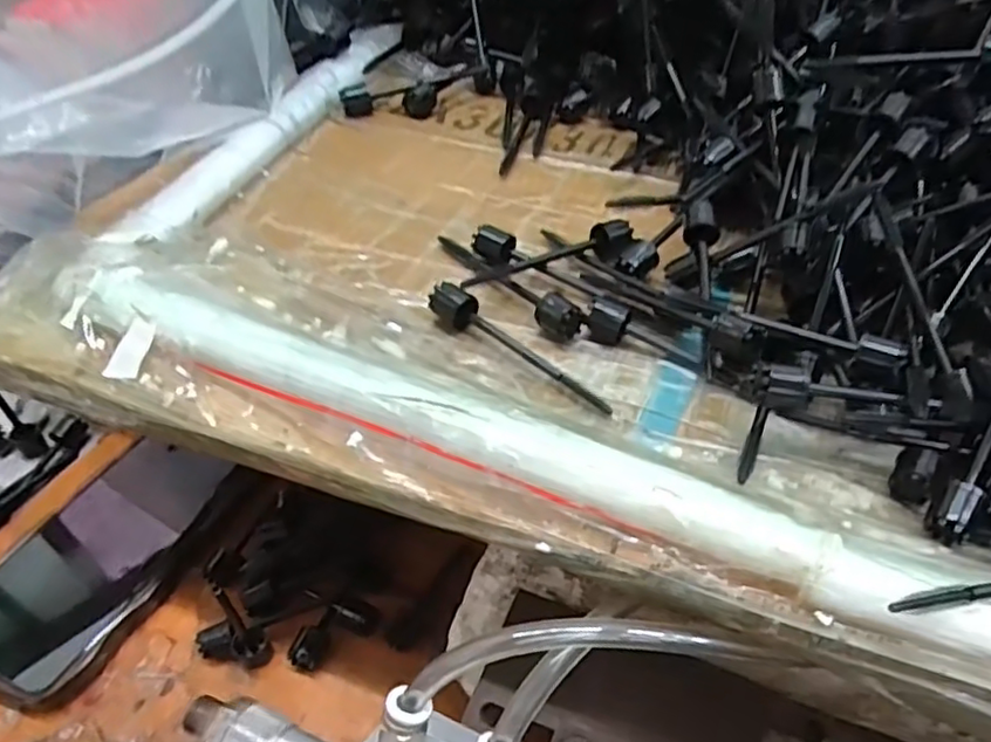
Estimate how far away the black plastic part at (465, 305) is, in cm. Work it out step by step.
Endpoints: (446, 329), (584, 241)
Actual size ~ 7.0 cm
Size in the image = sqrt((584 - 446)**2 + (329 - 241)**2) = 164 px
Focal length ~ 710 px
Depth = focal length * actual size / size in the image = 710 * 7.0 / 164 = 30.3 cm
